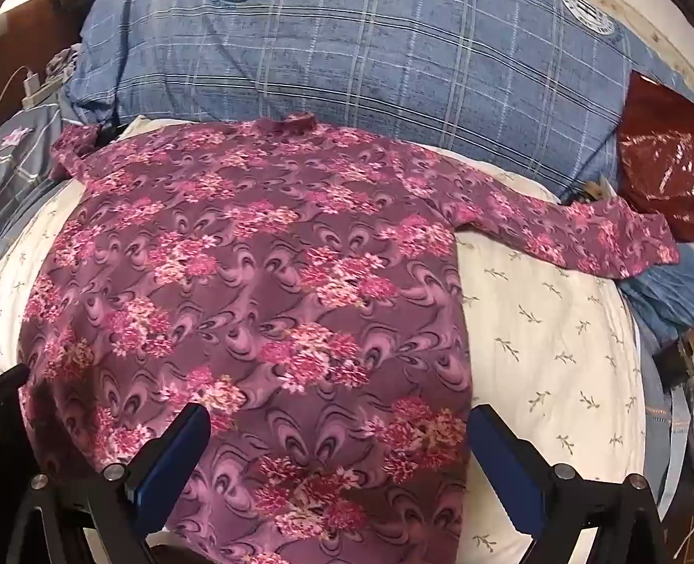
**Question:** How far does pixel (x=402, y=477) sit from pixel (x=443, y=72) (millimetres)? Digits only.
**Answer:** 476

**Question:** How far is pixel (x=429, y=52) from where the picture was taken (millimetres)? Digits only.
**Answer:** 349

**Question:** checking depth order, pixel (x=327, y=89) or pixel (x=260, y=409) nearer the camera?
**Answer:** pixel (x=260, y=409)

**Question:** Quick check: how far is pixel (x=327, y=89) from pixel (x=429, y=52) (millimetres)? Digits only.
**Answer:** 161

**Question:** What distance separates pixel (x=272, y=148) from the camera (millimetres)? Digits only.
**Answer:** 373

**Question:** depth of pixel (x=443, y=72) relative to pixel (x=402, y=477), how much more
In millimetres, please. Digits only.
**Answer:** 195

